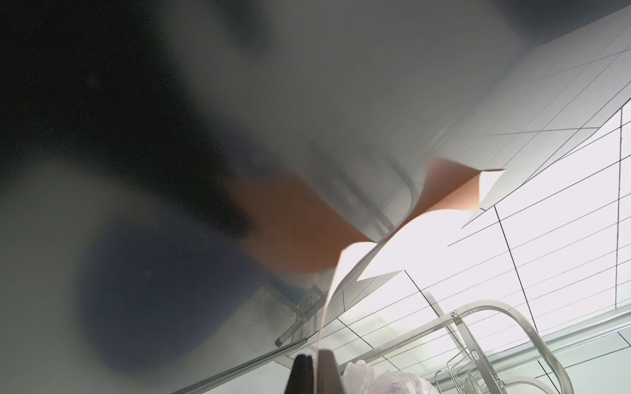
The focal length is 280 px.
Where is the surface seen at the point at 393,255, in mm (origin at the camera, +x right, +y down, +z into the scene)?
(45, 33, 169)

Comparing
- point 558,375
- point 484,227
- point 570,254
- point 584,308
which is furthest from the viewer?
point 584,308

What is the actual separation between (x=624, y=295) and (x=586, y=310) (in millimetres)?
70

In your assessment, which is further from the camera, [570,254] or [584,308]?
[584,308]

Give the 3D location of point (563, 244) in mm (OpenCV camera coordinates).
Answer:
(410, 74, 493)

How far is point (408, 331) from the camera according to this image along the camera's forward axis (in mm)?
594

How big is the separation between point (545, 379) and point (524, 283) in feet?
0.96

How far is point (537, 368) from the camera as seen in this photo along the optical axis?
2.227 feet

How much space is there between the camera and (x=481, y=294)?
1.808 feet

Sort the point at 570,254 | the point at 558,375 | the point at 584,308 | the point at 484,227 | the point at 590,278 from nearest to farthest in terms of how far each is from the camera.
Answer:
the point at 558,375 < the point at 484,227 < the point at 570,254 < the point at 590,278 < the point at 584,308

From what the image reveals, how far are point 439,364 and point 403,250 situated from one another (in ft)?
2.30

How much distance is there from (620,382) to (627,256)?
26.7 centimetres

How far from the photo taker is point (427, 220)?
0.14 meters

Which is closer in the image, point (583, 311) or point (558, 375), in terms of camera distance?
point (558, 375)

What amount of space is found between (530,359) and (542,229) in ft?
1.35

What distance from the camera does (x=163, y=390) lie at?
0.14 m

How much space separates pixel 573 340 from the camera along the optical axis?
2.177ft

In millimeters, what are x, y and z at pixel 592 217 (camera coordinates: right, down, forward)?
(426, 29, 462)

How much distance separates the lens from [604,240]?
0.50 m

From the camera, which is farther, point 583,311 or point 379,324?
point 583,311

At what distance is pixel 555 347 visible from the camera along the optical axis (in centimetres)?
67.4

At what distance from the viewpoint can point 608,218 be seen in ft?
1.54

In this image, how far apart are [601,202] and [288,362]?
22.64 inches
